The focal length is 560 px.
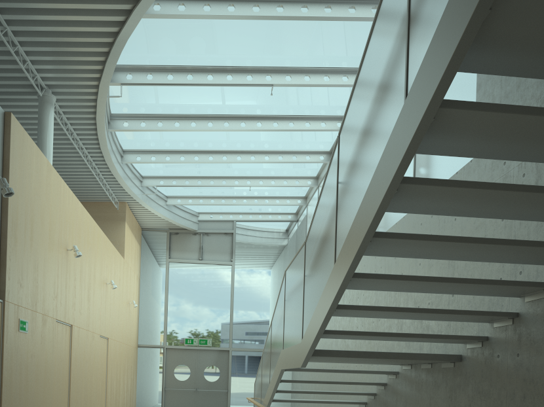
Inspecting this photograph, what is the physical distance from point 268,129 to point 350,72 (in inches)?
80.5

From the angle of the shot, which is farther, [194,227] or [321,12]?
[194,227]

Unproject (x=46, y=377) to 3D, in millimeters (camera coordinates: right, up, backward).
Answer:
(-3105, -2294, -7282)

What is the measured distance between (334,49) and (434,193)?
6296 millimetres

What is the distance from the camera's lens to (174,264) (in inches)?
672

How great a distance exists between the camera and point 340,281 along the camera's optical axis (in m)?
3.83

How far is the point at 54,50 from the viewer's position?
7.80 metres

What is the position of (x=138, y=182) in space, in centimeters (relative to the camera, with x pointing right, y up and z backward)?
(-316, 45, -1393)

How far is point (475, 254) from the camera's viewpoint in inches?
149

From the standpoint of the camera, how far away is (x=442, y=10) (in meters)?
2.57

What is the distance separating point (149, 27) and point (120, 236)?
6.89 metres

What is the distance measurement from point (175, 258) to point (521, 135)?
49.4 ft

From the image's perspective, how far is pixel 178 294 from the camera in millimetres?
16822

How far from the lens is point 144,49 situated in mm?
8860

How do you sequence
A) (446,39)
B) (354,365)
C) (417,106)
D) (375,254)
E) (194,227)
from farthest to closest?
(194,227)
(354,365)
(375,254)
(417,106)
(446,39)

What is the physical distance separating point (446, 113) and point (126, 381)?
13131 millimetres

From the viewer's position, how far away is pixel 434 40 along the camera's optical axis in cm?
256

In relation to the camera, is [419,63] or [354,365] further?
[354,365]

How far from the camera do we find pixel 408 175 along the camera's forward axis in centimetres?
774

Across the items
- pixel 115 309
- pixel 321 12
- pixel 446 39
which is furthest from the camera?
pixel 115 309

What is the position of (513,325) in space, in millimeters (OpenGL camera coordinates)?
(1958, -956, -4448)

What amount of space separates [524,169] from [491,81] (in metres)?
1.17

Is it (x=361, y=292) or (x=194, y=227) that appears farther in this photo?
(x=194, y=227)
